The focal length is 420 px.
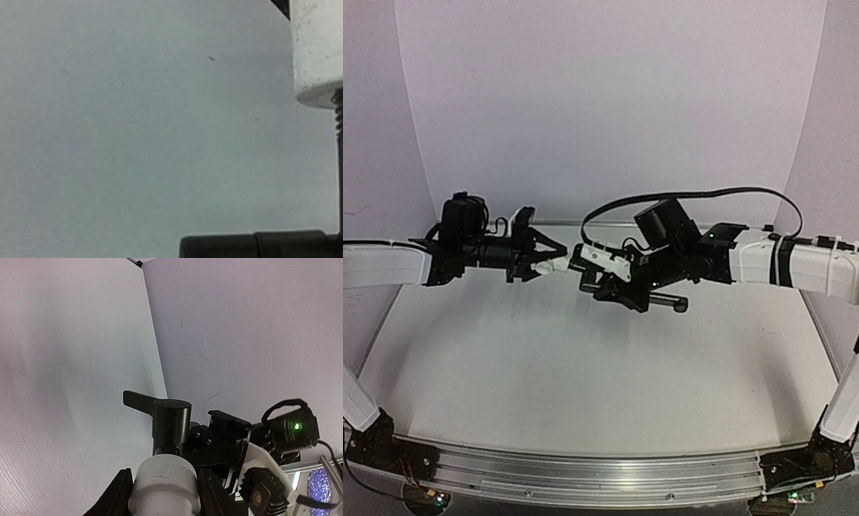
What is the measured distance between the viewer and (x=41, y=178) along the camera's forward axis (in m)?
0.280

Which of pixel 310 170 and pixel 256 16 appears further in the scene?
pixel 256 16

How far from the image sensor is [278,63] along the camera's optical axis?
1.184 feet

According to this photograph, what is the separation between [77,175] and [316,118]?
20.1 cm

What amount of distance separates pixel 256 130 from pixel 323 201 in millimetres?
78

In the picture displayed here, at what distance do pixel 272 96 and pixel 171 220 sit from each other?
13.6 centimetres

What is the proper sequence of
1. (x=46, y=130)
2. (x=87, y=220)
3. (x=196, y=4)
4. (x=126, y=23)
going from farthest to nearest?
1. (x=196, y=4)
2. (x=126, y=23)
3. (x=46, y=130)
4. (x=87, y=220)

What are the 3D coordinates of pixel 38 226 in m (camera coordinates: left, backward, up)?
(0.089, -0.267, -0.063)

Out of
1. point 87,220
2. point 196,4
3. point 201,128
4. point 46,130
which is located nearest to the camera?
point 87,220

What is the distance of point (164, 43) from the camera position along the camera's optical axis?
0.346 m

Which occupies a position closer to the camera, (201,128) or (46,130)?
(46,130)

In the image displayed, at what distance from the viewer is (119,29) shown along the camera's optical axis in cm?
34.4

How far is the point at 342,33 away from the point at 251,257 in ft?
0.148

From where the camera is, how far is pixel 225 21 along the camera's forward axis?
14.55 inches

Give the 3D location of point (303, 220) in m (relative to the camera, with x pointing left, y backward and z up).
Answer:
(-0.099, -0.303, -0.069)

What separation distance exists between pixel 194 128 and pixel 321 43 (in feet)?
0.792

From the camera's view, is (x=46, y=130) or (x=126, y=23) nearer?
(x=46, y=130)

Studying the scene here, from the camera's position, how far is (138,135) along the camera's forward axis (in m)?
0.308

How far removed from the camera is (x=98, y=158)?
0.295 meters

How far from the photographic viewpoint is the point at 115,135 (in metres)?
0.304

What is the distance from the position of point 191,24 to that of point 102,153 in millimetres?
141

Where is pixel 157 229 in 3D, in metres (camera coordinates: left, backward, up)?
(0.010, -0.282, -0.068)

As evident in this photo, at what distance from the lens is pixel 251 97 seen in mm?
340
